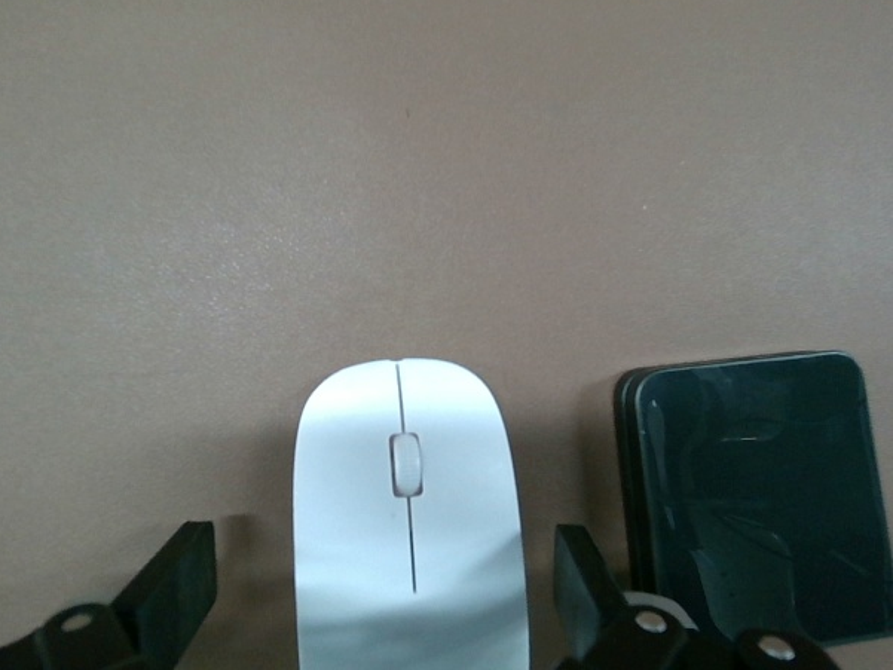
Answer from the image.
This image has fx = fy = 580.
Which side of the phone, right or left as the camera sees it, would you poke so that it slides closer to the white mouse? right
Which way, right or left in the camera's view, would the white mouse move if kicked on the side turned toward the phone? left
